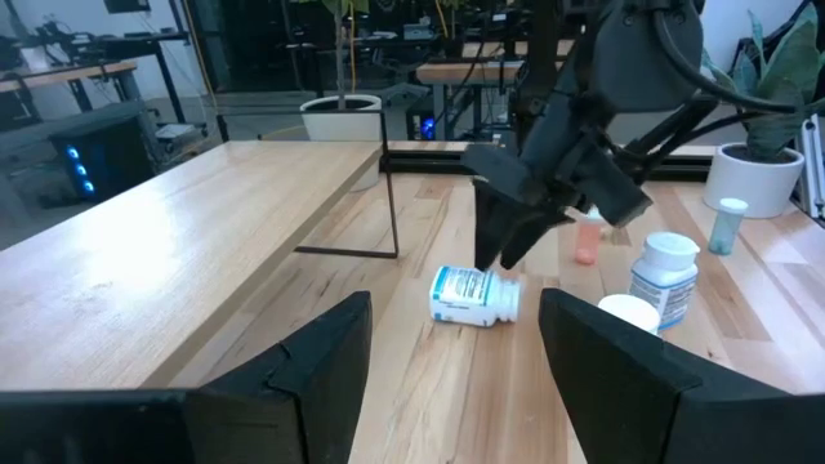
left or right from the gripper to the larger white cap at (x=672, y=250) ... Right.
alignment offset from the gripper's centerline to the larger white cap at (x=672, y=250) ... Right by 20cm, down by 7cm.
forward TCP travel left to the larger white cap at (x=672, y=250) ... 23cm.
